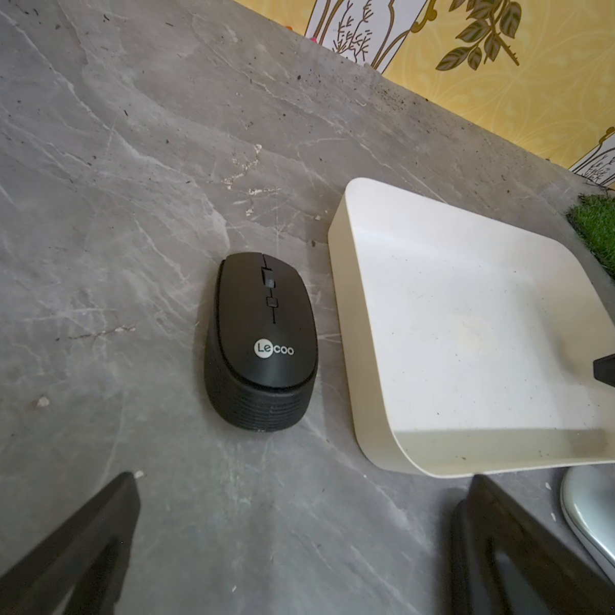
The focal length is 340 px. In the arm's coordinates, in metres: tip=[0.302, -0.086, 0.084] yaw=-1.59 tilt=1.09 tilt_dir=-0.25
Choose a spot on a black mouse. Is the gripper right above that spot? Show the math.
Black mouse: pixel (262, 344)
Where the gripper would land: (226, 510)
Offset right in the image ≈ 0.003 m
Offset up in the image ≈ 0.064 m
Image right, in the arm's axes = (cos(yaw), sin(yaw)) = (cos(-1.59), sin(-1.59)) = (-0.019, -1.000)
Image up, in the arm's axes = (-sin(yaw), cos(yaw)) = (1.000, -0.019)
Move = offset right · image right + offset up · image up = 0.003 · (-0.019, -1.000) + 0.064 · (1.000, -0.019) = (0.064, -0.004) m
Goal = tip + move = (0.302, -0.086) + (0.064, -0.004) = (0.366, -0.090) m
Distance to move = √(0.064² + (-0.004)²) = 0.064 m
Lined up (within 0.02 m)? 0.064 ≥ 0.02, so no
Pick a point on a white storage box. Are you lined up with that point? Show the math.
White storage box: pixel (477, 327)
Where the gripper would land: (226, 510)
Offset right in the image ≈ 0.202 m
Offset up in the image ≈ 0.129 m
Image right, in the arm's axes = (cos(yaw), sin(yaw)) = (cos(-1.59), sin(-1.59)) = (-0.019, -1.000)
Image up, in the arm's axes = (-sin(yaw), cos(yaw)) = (1.000, -0.019)
Move = offset right · image right + offset up · image up = 0.202 · (-0.019, -1.000) + 0.129 · (1.000, -0.019) = (0.125, -0.204) m
Goal = tip + move = (0.302, -0.086) + (0.125, -0.204) = (0.427, -0.290) m
Distance to move = √(0.125² + (-0.204)²) = 0.239 m
Lined up (within 0.02 m)? 0.239 ≥ 0.02, so no
